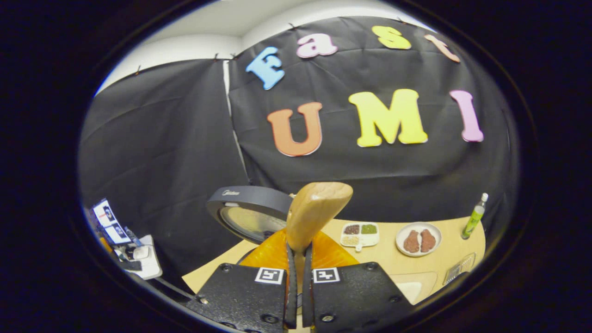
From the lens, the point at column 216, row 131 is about 822 millimeters away.
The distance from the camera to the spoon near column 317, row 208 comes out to 83 millimeters.
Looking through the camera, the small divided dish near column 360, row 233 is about 541 millimeters away.
